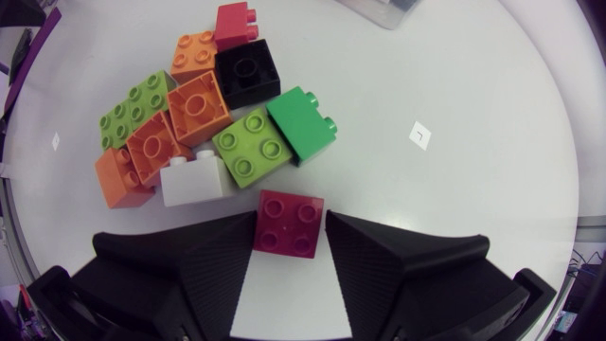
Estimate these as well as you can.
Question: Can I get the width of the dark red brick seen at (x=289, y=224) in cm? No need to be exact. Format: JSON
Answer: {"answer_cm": 4}

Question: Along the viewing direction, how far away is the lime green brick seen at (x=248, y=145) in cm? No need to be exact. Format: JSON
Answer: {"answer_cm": 11}

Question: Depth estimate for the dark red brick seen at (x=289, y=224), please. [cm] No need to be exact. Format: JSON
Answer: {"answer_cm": 12}

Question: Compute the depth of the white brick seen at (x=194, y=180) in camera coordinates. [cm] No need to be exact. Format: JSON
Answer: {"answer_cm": 9}

